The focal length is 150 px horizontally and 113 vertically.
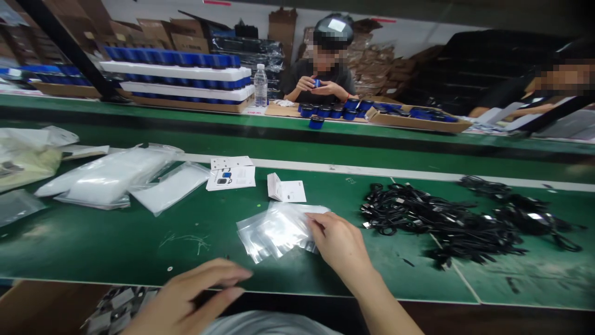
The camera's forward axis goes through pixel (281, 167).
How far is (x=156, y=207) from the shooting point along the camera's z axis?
277 mm

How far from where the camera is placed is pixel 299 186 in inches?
13.76

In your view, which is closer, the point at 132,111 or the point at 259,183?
the point at 259,183

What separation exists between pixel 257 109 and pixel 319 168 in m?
0.590

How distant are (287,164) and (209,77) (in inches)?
22.79

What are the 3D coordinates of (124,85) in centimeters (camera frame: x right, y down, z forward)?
(-68.3, -47.3, 63.2)

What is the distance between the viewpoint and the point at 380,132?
0.675m

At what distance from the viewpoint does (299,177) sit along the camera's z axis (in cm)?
37.8

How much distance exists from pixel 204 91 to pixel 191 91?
0.168 feet

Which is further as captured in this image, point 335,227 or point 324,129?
point 324,129

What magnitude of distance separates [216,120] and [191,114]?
115mm

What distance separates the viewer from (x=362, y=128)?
0.698 m

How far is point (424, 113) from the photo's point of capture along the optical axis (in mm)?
766

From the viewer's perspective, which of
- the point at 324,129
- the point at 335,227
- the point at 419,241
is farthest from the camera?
the point at 324,129

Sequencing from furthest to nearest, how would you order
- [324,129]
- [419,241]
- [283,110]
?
[283,110] → [324,129] → [419,241]

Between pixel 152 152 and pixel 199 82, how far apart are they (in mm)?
529

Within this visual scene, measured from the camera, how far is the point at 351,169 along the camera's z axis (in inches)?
16.63

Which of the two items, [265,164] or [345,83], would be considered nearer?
[265,164]

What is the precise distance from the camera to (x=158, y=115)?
0.680 meters

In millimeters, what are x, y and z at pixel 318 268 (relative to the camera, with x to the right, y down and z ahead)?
(60, 213, 230)

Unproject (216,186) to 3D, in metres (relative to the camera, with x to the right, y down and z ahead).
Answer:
(-0.147, 0.058, 0.329)

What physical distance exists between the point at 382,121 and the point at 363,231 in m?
0.692

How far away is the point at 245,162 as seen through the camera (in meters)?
0.395
